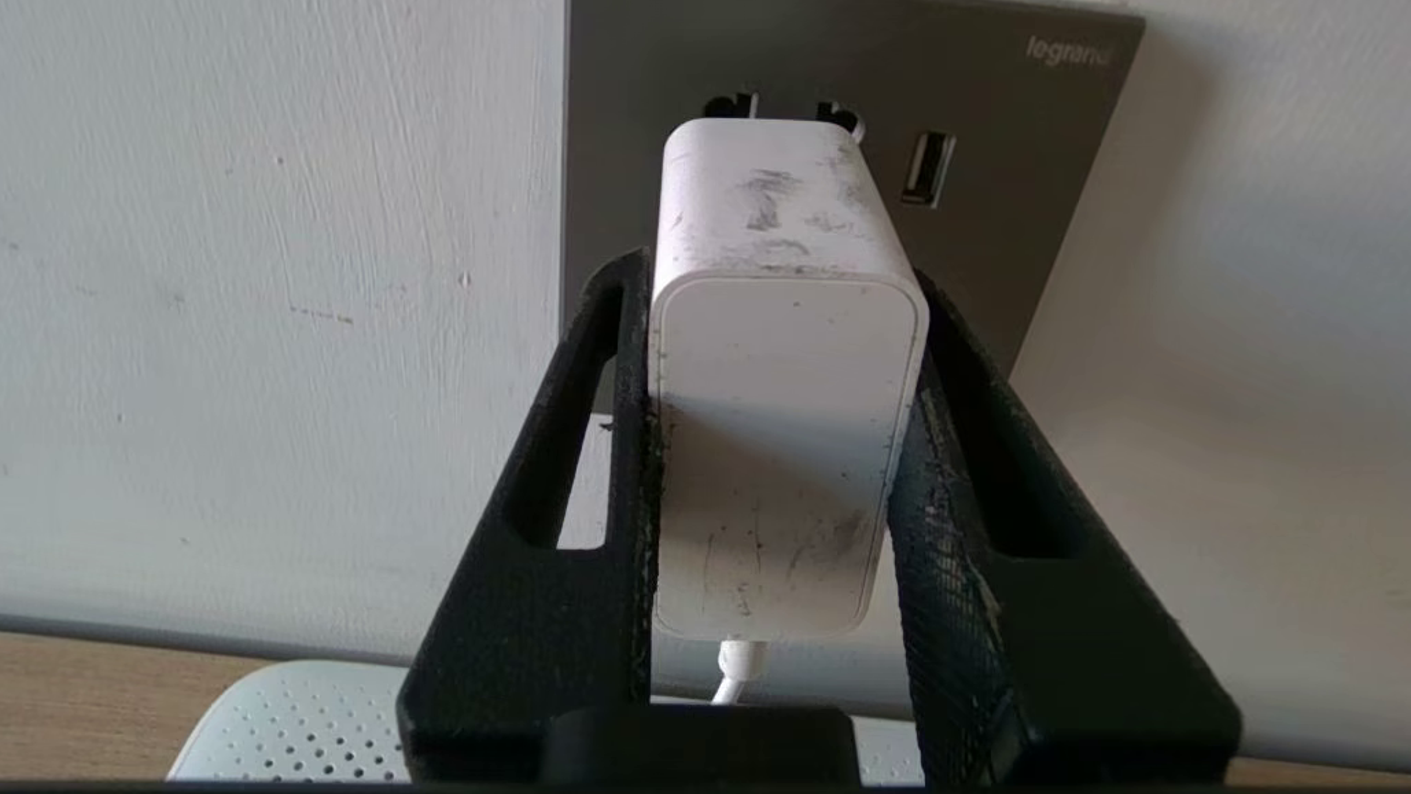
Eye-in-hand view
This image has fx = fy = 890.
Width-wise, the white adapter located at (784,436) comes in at 2.8 cm.
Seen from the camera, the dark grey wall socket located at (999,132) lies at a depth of 14.3 cm.
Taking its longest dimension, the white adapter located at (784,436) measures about 6.9 cm.
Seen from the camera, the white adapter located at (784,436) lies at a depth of 9.9 cm.
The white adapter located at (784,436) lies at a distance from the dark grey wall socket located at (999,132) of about 7.3 cm.
